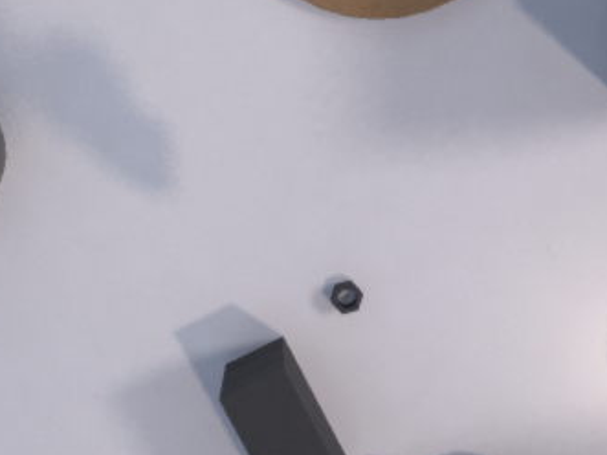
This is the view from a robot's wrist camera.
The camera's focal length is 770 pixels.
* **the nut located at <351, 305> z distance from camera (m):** 0.264
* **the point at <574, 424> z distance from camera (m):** 0.278
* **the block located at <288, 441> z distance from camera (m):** 0.244
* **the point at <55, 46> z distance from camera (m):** 0.247
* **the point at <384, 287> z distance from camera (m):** 0.266
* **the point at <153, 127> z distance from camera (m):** 0.253
